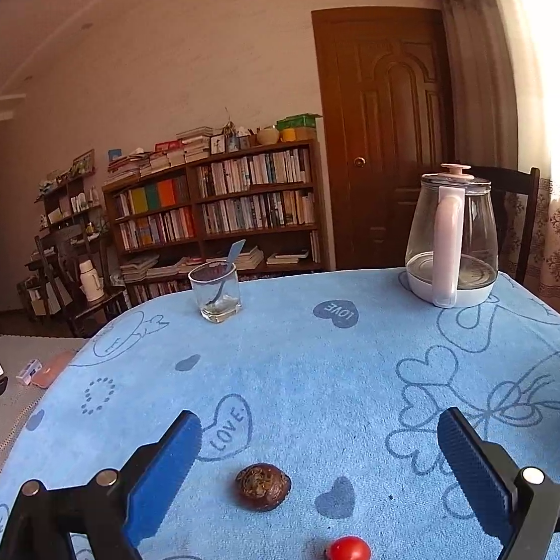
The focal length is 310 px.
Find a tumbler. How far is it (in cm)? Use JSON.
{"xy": [216, 291], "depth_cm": 43.1}
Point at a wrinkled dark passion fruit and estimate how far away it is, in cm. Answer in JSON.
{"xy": [263, 486], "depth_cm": 19.8}
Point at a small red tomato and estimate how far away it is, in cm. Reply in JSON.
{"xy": [348, 554], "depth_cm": 15.0}
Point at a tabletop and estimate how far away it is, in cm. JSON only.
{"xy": [302, 374], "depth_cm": 33.1}
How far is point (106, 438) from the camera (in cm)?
25.1
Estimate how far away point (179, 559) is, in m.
0.16
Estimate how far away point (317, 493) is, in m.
0.21
